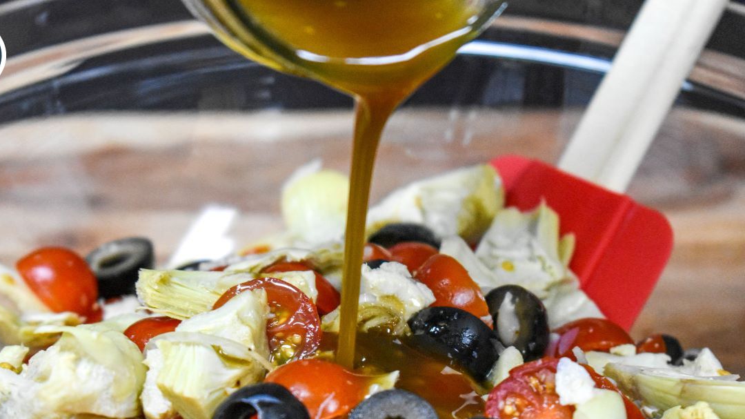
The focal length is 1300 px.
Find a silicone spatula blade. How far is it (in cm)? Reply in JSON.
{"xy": [597, 232], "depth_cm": 38.8}
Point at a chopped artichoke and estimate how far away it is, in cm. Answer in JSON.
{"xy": [67, 384], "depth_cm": 28.4}
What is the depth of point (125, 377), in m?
0.291
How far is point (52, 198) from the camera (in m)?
0.407
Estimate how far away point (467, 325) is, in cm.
30.9
